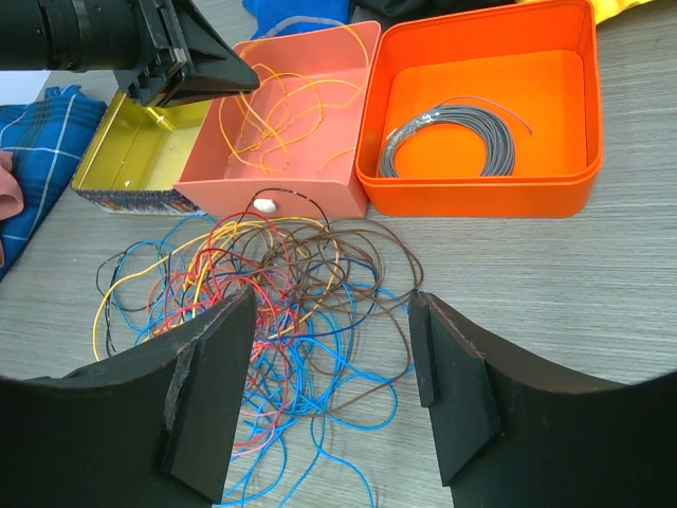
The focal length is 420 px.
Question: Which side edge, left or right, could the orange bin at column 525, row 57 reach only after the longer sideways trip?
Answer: left

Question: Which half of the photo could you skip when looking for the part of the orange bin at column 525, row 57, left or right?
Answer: left

